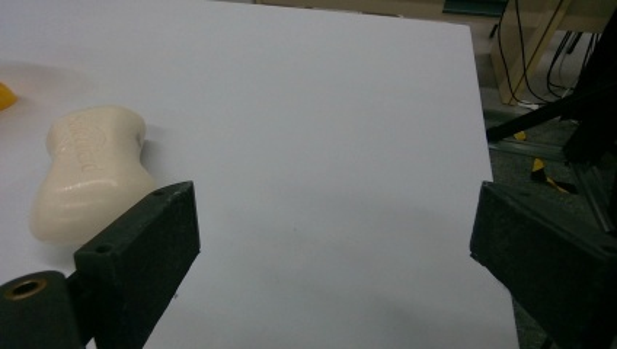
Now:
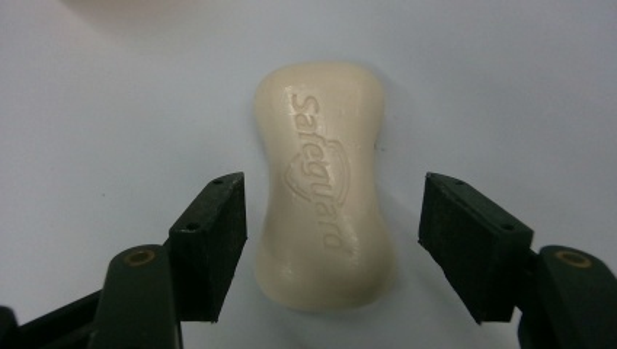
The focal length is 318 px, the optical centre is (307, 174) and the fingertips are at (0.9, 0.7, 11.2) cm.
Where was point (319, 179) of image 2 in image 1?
[82, 144]
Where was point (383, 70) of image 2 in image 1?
[155, 123]
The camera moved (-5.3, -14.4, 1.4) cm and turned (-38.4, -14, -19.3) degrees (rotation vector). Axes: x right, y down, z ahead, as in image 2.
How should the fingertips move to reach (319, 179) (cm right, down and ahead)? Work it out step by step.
Match in image 1: (82, 144)
Lens distortion: small
Without the rotation = (82, 144) rotated by (38.4, 14, 19.3) degrees = (184, -195)
Disparity in y = -195 − 179 = -374 px
Pixels from centre = -195 − 174 = -369 px
Depth = (focal length × move down − pixels from centre × move ahead) ÷ disparity = (318 × (-14.4) − (-369) × 1.4) ÷ (-374) = (-4579.2 − (-516.6)) ÷ (-374) = -4062.6 ÷ (-374) = 10.9 cm
Right of the camera = (x − centre x) × depth ÷ focal length = (319 − 307) × 10.9 ÷ 318 = 0.4 cm
Down from the camera = (y − centre y) × depth ÷ focal length = (179 − 174) × 10.9 ÷ 318 = 0.2 cm
Offset = (right, down, depth) − fingertips = (0.4, 0.2, 10.9) − (0.9, 0.7, 11.2) = (-0.5, -0.5, -0.3) cm
Is that point where the fingertips would close? yes
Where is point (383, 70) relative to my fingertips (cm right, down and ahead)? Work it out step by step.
Match in image 1: (155, 123)
Lens distortion: small
Without the rotation = (155, 123) rotated by (38.4, 14, 19.3) degrees = (273, -213)
Disparity in y = -213 − 70 = -283 px
Pixels from centre = -213 − 174 = -387 px
Depth = (focal length × move down − pixels from centre × move ahead) ÷ disparity = (318 × (-14.4) − (-387) × 1.4) ÷ (-283) = (-4579.2 − (-541.8)) ÷ (-283) = -4037.4 ÷ (-283) = 14.3 cm
Right of the camera = (x − centre x) × depth ÷ focal length = (383 − 307) × 14.3 ÷ 318 = 3.4 cm
Down from the camera = (y − centre y) × depth ÷ focal length = (70 − 174) × 14.3 ÷ 318 = -4.7 cm
Offset = (right, down, depth) − fingertips = (3.4, -4.7, 14.3) − (0.9, 0.7, 11.2) = (2.5, -5.4, 3.1) cm
Is that point where the fingertips would close? no
